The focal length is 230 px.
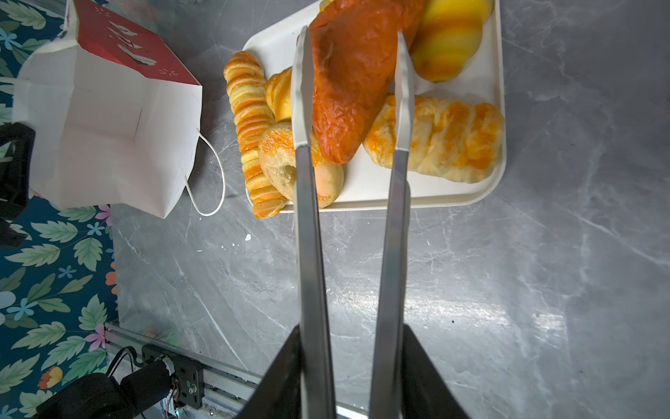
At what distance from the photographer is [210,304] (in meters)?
0.395

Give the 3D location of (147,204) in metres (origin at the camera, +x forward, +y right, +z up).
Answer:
(0.367, -0.319, -0.003)

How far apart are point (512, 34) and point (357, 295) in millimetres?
272

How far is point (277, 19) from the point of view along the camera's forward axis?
1.020 ft

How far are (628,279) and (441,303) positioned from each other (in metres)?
0.132

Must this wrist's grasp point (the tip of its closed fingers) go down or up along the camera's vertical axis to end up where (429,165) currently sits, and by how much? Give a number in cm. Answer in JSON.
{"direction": "up", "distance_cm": 7.8}

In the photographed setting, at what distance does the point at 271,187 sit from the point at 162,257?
1.152 ft

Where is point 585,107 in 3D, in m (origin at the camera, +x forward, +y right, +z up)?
(0.176, 0.176, 0.067)

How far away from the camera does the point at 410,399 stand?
7.3 centimetres

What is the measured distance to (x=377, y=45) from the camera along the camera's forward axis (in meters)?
0.159

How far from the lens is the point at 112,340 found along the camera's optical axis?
0.578 m

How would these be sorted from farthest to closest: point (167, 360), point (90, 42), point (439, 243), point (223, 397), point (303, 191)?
1. point (167, 360)
2. point (223, 397)
3. point (90, 42)
4. point (439, 243)
5. point (303, 191)

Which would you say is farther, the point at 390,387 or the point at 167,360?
the point at 167,360

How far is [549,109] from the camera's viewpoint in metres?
0.186

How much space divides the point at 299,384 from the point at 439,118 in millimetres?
178

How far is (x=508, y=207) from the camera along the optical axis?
200 millimetres

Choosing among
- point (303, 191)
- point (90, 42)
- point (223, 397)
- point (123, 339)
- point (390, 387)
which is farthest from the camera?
point (123, 339)

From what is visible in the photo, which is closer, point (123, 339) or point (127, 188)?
point (127, 188)

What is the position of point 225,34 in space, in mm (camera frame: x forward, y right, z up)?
(358, -191, 241)

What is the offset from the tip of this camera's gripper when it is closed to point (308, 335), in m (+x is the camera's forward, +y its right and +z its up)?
(-0.017, -0.013, 0.010)

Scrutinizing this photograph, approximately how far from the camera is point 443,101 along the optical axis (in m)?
0.185

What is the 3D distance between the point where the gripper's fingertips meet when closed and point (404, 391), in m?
0.026

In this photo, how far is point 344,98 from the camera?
0.554 feet

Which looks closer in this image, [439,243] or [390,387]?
[390,387]

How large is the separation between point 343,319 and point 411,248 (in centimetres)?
11.6

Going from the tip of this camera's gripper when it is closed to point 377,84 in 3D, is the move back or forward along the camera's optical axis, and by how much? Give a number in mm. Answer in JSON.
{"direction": "forward", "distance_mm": 76}

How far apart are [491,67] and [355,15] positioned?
0.123 metres
